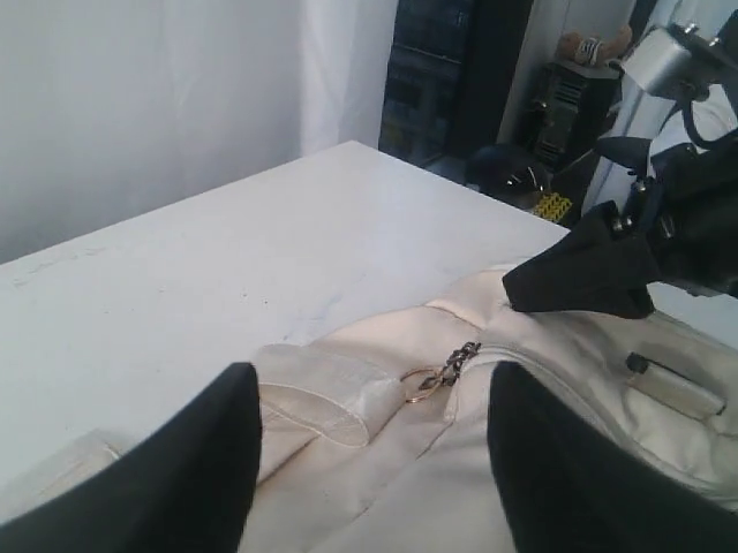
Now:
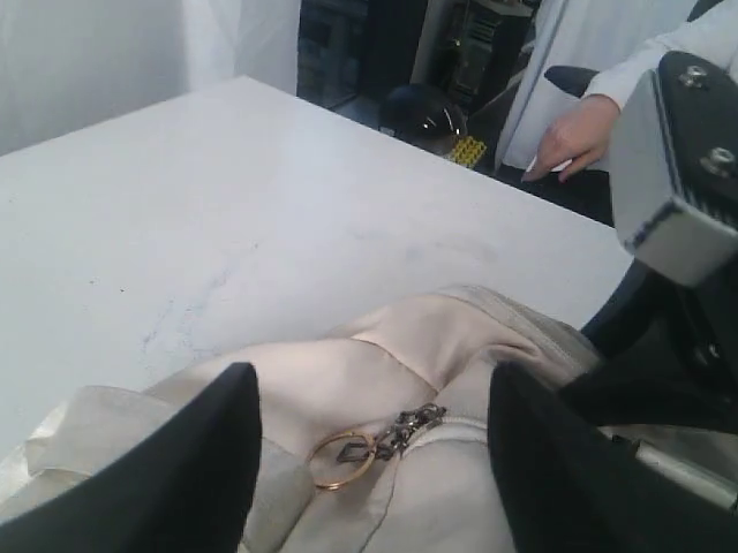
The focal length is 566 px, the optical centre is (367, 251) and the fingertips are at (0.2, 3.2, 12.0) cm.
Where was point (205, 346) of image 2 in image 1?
[328, 332]
